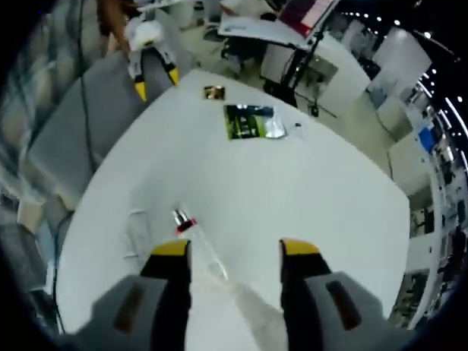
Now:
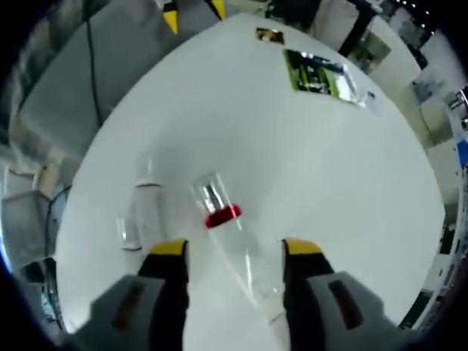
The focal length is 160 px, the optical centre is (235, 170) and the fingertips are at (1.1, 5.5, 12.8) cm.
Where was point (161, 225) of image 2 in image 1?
[150, 241]
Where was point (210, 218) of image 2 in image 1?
[178, 231]
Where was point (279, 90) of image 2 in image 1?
[219, 141]
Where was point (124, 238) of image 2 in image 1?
[125, 250]
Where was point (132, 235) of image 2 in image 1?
[131, 248]
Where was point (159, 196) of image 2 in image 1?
[147, 220]
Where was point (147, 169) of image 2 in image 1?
[137, 202]
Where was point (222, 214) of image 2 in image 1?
[186, 227]
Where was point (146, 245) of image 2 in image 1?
[143, 254]
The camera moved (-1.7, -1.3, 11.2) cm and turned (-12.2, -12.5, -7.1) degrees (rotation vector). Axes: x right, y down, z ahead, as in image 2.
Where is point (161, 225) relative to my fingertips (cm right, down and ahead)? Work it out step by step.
Match in image 1: (150, 241)
Lens distortion: too large to triangulate
Estimated depth: about 15.5 cm
Right of the camera: about -8.2 cm
Down from the camera: about 6.0 cm
Offset = (right, down, depth) - fingertips = (-8.2, 6.0, 15.5) - (1.1, 5.5, 12.8) = (-9.3, 0.5, 2.7) cm
Between the fingers? no
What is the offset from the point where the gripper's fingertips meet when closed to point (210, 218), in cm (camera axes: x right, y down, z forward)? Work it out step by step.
Match in image 1: (178, 231)
Lens distortion: too large to triangulate
Estimated depth: about 14.1 cm
Right of the camera: about -2.4 cm
Down from the camera: about 4.4 cm
Offset = (right, down, depth) - fingertips = (-2.4, 4.4, 14.1) - (1.1, 5.5, 12.8) = (-3.5, -1.1, 1.3) cm
Between the fingers? maybe
